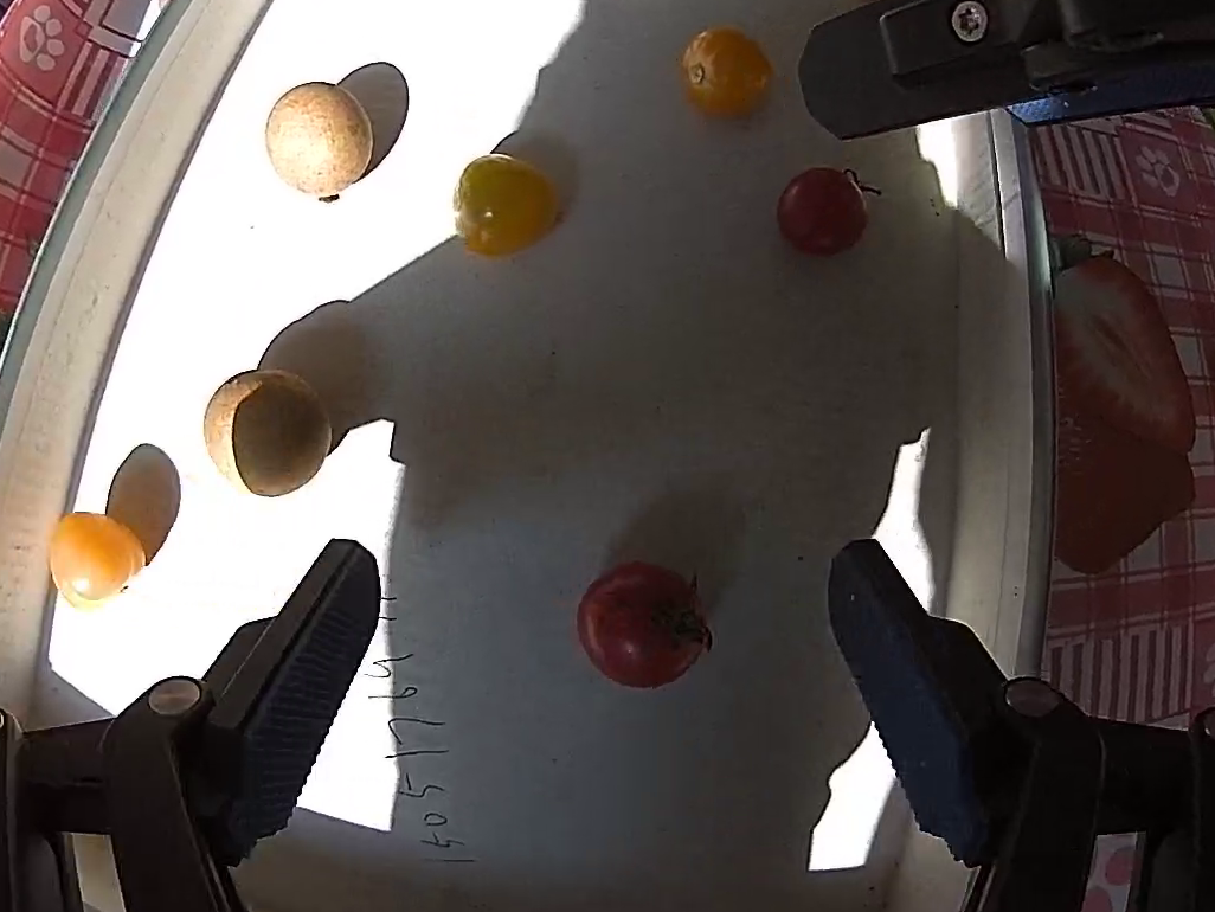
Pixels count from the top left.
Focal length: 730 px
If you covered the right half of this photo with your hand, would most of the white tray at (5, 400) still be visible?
Yes

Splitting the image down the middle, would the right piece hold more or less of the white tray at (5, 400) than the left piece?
Less

